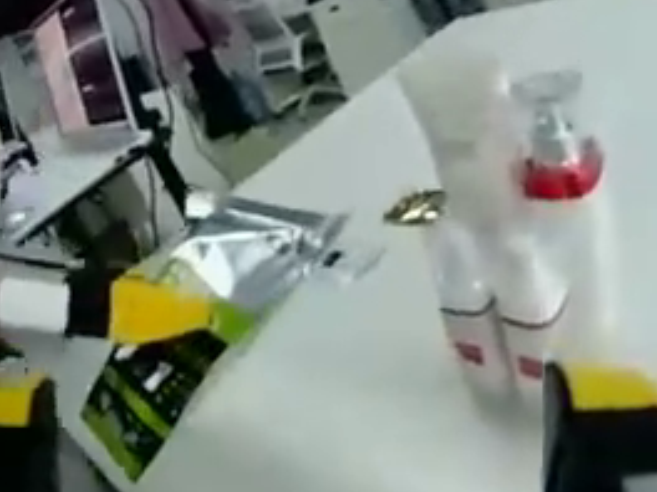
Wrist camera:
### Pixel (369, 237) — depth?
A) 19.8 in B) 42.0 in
A

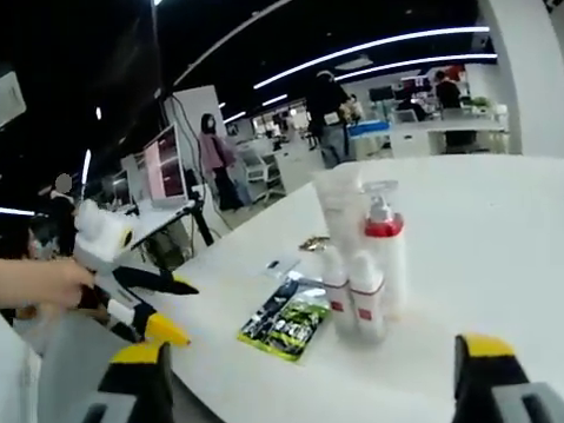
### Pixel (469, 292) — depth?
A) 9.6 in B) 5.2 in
A

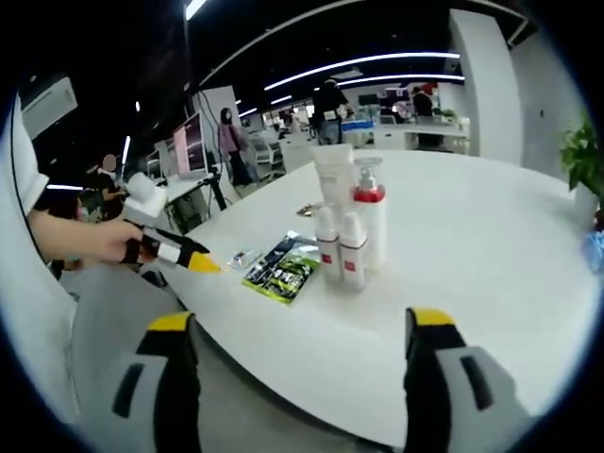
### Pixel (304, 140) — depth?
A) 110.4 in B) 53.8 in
A

